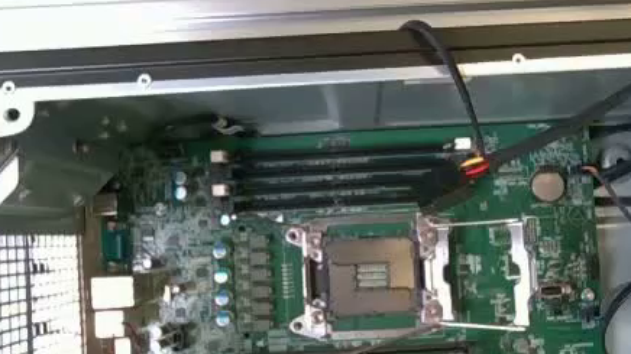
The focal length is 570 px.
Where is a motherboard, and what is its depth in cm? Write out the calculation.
Pixel: (323, 307)
Edges: (146, 313), (597, 307)
Size in pixels = sqrt((597 - 146)^2 + (313 - 307)^2) = 451 px
True size: about 28.1 cm
Depth = focal length * true size / size in pixels = 570 * 28.1 / 451 = 35.5 cm
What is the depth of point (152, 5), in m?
0.38
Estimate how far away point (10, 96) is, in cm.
20.8
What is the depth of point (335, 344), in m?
0.35
